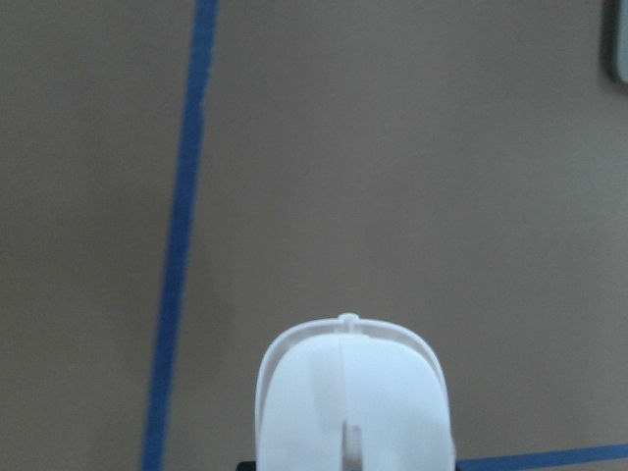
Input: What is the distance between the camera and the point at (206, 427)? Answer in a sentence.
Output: Along the camera's viewing axis, the point at (206, 427) is 22.5 cm out.
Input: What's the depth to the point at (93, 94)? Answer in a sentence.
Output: Seen from the camera, the point at (93, 94) lies at a depth of 19.9 cm.
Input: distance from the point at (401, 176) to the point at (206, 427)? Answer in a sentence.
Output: The segment joining the point at (401, 176) and the point at (206, 427) has a length of 16.2 cm.
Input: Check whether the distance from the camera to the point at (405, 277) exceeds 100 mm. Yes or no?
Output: Yes
